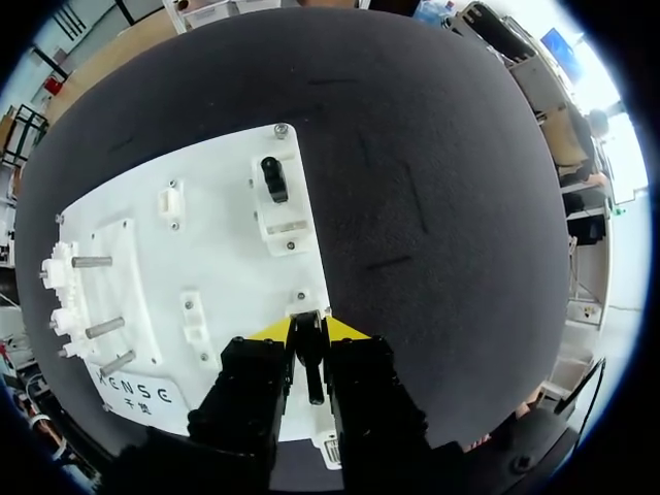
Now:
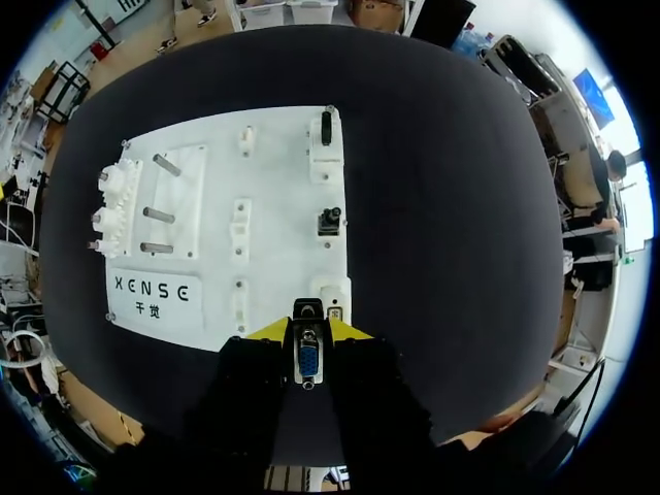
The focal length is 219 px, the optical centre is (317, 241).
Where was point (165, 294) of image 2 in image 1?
[147, 394]
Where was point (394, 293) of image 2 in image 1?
[399, 361]
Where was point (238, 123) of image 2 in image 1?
[162, 176]
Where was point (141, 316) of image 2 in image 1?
[134, 410]
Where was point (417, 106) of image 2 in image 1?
[401, 101]
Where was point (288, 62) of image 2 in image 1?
[219, 68]
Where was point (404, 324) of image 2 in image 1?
[413, 384]
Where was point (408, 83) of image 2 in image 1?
[384, 69]
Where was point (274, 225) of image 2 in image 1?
[236, 321]
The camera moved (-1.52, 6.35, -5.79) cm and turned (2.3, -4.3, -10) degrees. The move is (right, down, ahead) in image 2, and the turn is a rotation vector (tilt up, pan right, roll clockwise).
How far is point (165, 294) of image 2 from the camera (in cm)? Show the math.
In image 1: (147, 394)
Lens distortion: too large to triangulate
Depth by eye ≈ 17.9 cm
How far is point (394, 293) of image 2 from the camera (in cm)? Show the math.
In image 1: (399, 361)
Lens distortion: too large to triangulate
Depth by eye ≈ 19.7 cm
